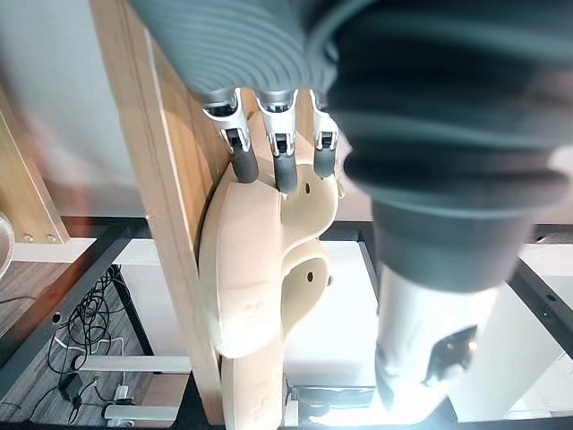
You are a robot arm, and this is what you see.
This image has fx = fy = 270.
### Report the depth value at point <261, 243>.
About 11.9 centimeters from the camera.

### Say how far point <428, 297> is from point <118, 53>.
~9.7 centimeters

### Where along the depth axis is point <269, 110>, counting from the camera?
I'd say 10.3 centimeters.

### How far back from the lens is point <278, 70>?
6.1 centimeters, roughly.

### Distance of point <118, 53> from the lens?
Point <118, 53> sits about 6.9 centimeters away.

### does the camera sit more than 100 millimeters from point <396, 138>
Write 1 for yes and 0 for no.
0

